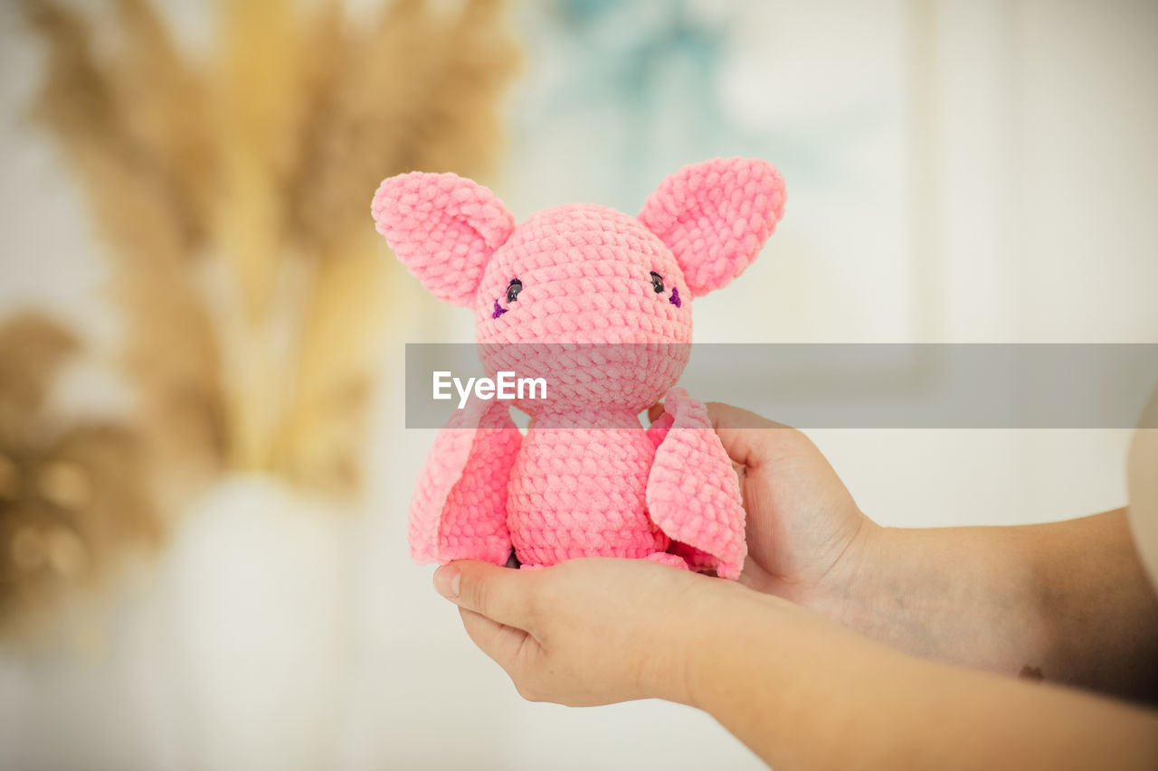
1. How distant is the point at (x=472, y=495) from the pink crochet toy at (x=592, y=367)? Roughly is fine.
around 10 cm
2. Is it more than 80 cm from the camera to the point at (x=822, y=499)?
no
3. Compute the depth of the pink crochet toy in camera coordinates. Roughly is fine.
around 40 cm
